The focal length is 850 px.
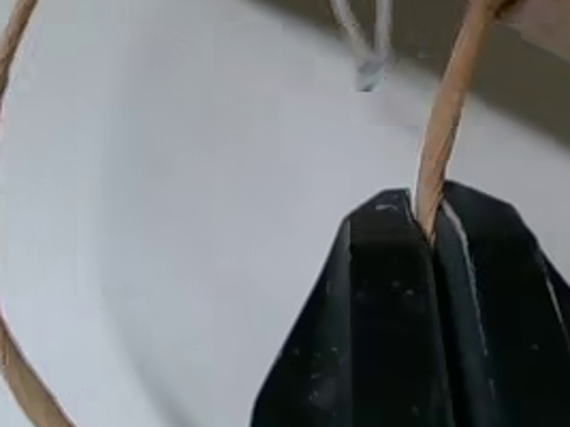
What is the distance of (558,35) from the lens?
102mm

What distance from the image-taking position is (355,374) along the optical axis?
66 mm

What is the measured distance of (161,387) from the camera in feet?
0.46

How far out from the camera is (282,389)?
0.07 m

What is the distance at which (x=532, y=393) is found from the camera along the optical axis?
64mm

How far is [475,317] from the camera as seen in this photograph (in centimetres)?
7.0

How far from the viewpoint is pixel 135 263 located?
15.1 centimetres

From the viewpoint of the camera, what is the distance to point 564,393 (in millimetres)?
64

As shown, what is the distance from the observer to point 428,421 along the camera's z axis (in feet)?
0.21
